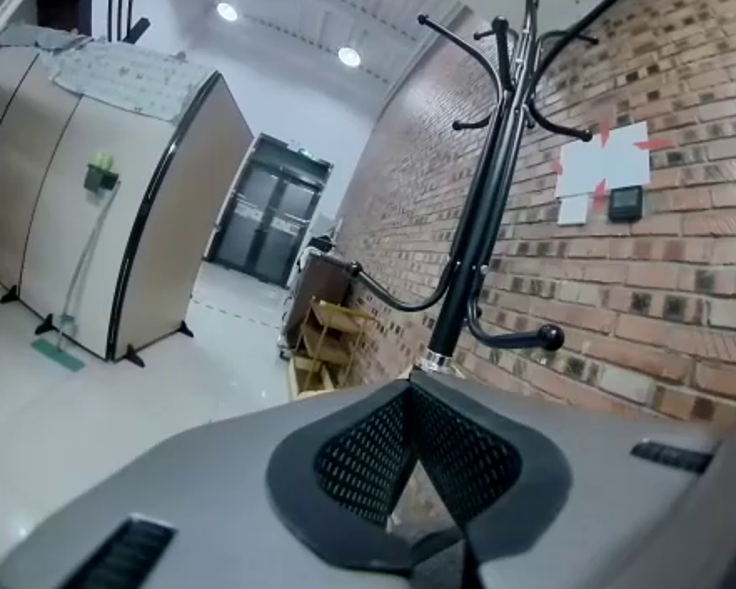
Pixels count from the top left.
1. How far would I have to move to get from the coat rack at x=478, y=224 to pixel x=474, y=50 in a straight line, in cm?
31.1
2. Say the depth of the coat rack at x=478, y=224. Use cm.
26.8
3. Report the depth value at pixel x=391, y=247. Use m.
1.775
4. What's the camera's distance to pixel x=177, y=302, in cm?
175.4
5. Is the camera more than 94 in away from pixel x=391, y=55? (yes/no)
yes
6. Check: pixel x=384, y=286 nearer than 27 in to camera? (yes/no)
no
